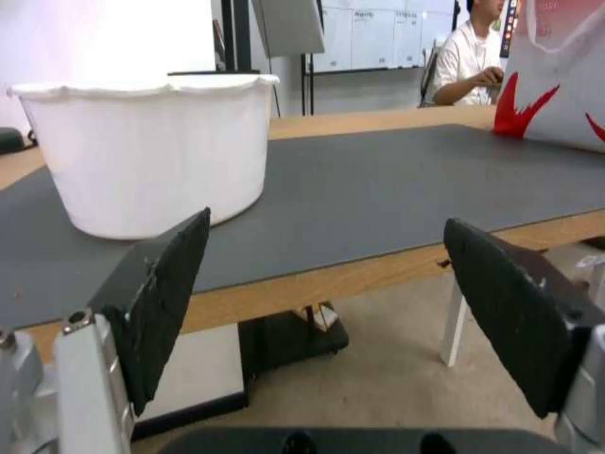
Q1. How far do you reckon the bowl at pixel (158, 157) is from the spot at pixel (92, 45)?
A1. 65 centimeters or so.

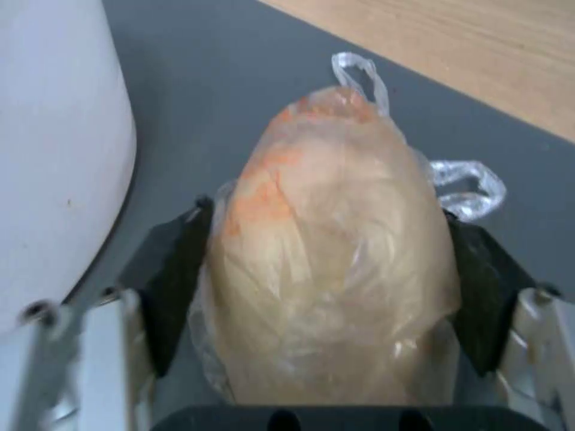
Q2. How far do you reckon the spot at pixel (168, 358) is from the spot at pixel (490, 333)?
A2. 9 centimeters or so.

